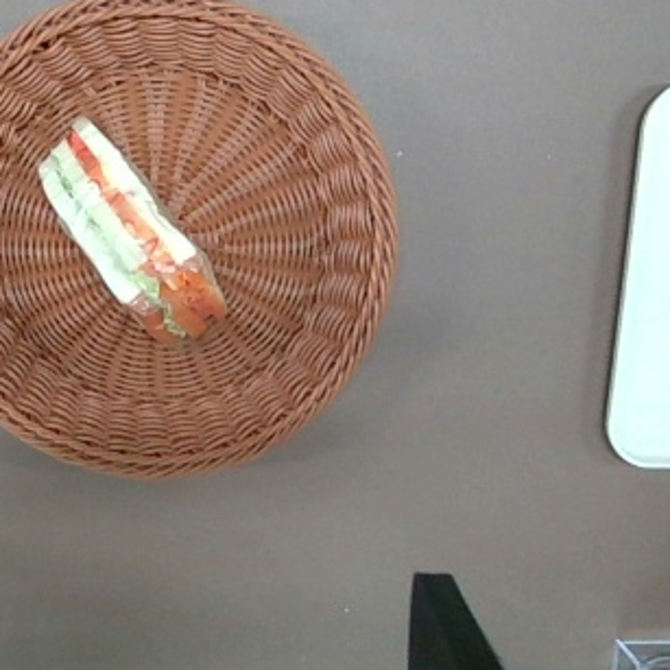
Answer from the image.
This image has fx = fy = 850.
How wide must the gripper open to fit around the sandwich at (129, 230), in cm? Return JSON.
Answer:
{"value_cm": 4.6}
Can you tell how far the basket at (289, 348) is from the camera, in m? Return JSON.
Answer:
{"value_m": 0.559}
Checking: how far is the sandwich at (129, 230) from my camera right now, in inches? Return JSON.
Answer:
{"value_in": 17.7}
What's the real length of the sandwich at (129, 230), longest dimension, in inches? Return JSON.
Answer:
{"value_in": 5.6}
